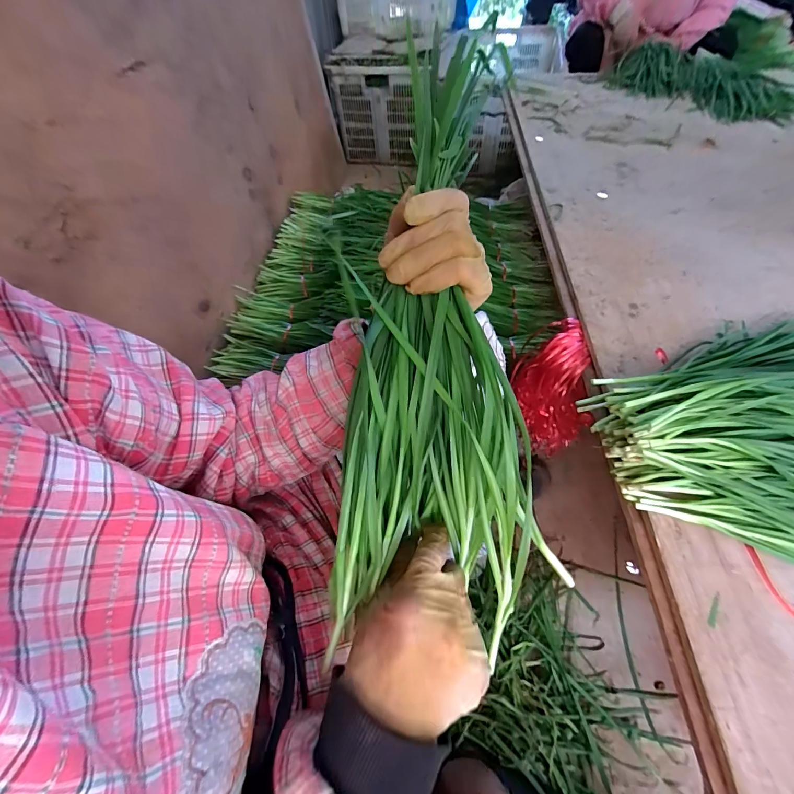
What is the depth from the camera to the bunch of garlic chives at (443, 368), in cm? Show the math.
Edges: (503, 48), (491, 672)
Real size across the view: about 43.1 cm
Size in the image = sqrt((503 - 491)^2 + (672 - 48)^2) = 624 px
Focal length: about 350 px
Distance = focal length * real size / size in the image = 350 * 43.1 / 624 = 24.2 cm
